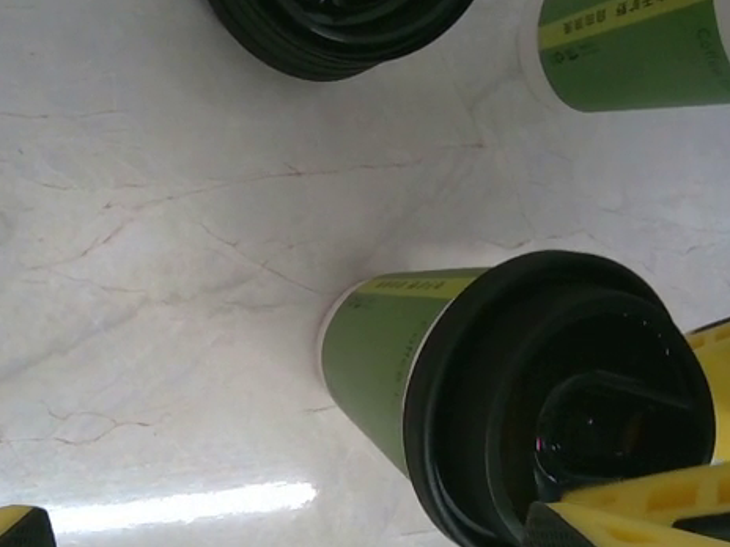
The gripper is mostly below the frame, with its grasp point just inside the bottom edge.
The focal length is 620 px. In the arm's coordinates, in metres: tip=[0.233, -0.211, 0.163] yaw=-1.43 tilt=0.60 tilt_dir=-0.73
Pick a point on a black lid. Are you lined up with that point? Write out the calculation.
Black lid: pixel (329, 2)
Going straight down, the gripper lands at: (96, 373)
Offset right in the image: about 0.068 m
Offset up in the image: about 0.125 m
Image right, in the arm's axes = (cos(yaw), sin(yaw)) = (cos(-1.43), sin(-1.43)) = (0.140, -0.990)
Image up, in the arm's axes = (-sin(yaw), cos(yaw)) = (0.990, 0.140)
Move = offset right * image right + offset up * image up = 0.068 * (0.140, -0.990) + 0.125 * (0.990, 0.140) = (0.133, -0.050) m
Goal = tip + move = (0.233, -0.211) + (0.133, -0.050) = (0.366, -0.261) m
Distance to move = sqrt(0.133^2 + (-0.050)^2) = 0.142 m
Lined up (within 0.02 m)? 0.142 >= 0.02, so no
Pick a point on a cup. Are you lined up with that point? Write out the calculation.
Cup: pixel (521, 381)
Going straight down, the gripper lands at: (96, 373)
Offset right in the image: about 0.079 m
Offset up in the image: about 0.011 m
Image right, in the arm's axes = (cos(yaw), sin(yaw)) = (cos(-1.43), sin(-1.43)) = (0.140, -0.990)
Image up, in the arm's axes = (-sin(yaw), cos(yaw)) = (0.990, 0.140)
Move = offset right * image right + offset up * image up = 0.079 * (0.140, -0.990) + 0.011 * (0.990, 0.140) = (0.022, -0.077) m
Goal = tip + move = (0.233, -0.211) + (0.022, -0.077) = (0.255, -0.288) m
Distance to move = sqrt(0.022^2 + (-0.077)^2) = 0.080 m
Lined up (within 0.02 m)? 0.080 >= 0.02, so no
